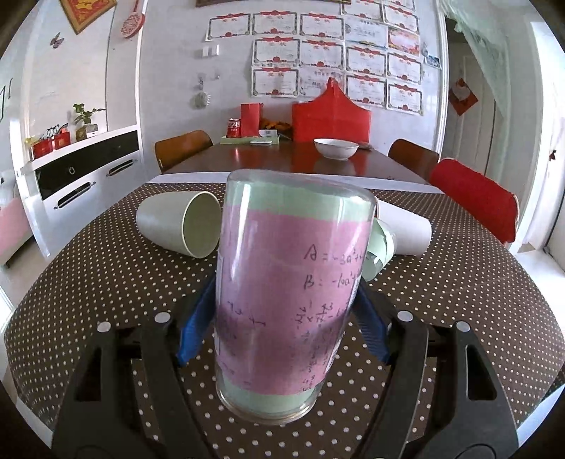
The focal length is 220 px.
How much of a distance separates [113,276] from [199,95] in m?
1.337

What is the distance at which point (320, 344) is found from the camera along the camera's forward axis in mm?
80

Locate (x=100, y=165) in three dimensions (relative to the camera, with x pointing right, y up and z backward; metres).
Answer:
(-1.082, 0.312, -0.920)

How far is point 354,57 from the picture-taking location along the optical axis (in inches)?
40.07

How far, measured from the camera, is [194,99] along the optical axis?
1.182 metres

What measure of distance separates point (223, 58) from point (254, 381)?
1496 millimetres

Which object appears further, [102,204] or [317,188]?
[102,204]

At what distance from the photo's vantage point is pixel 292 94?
116.5cm

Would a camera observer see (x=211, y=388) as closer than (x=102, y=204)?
Yes

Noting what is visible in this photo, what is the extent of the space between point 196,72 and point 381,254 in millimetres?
1479

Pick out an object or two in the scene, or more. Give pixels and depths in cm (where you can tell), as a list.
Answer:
- white cup [405, 230]: 23.5 cm
- dotted tablecloth [88, 282]

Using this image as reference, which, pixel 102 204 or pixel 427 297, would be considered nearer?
pixel 427 297

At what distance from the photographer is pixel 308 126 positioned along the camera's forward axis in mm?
1060

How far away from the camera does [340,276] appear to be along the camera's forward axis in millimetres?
76

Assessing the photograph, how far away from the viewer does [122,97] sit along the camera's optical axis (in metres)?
1.103

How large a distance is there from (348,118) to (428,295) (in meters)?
1.041

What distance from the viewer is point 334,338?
8.4cm

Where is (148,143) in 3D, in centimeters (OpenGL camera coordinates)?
(-99.3, 55.6, -131.7)
